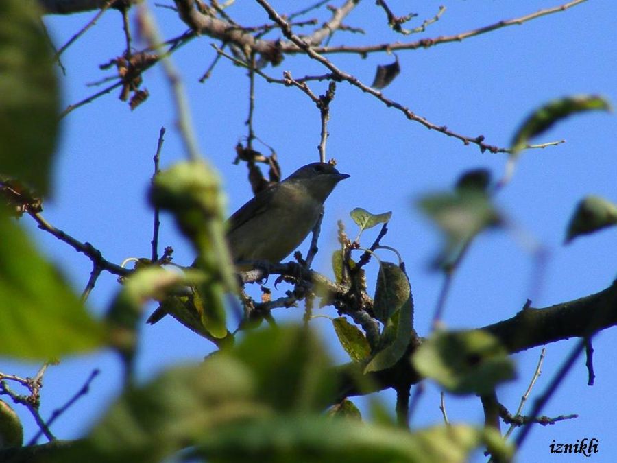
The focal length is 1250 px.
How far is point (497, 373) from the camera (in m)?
0.275
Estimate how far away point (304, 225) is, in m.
0.657
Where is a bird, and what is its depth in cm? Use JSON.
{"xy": [277, 217], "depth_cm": 65.6}
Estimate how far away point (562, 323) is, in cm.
40.8
